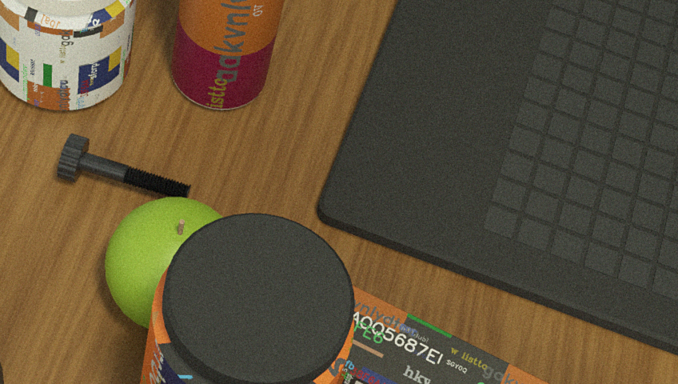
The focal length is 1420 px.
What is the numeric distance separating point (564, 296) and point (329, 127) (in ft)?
0.523

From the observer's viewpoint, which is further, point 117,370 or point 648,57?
point 648,57

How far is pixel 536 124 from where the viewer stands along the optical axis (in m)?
0.800

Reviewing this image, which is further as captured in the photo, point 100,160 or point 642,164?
point 642,164

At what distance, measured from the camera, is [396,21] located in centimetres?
82.3

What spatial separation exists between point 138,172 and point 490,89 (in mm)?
210

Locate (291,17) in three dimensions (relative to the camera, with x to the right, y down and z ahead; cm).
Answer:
(-2.8, -10.1, 82.6)

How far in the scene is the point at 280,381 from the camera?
1.761ft

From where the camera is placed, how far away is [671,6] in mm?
869

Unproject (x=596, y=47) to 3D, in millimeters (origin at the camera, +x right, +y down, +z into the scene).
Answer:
(152, -85, 841)

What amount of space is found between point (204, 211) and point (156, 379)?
123 millimetres

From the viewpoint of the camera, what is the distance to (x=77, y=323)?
0.697 metres

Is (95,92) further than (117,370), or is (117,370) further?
(95,92)

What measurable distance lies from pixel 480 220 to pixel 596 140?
3.66 inches

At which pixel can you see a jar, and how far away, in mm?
[251,307], 549 mm

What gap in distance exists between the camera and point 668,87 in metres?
0.833

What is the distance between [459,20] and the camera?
832mm

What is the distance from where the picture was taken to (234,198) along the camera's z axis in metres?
0.752
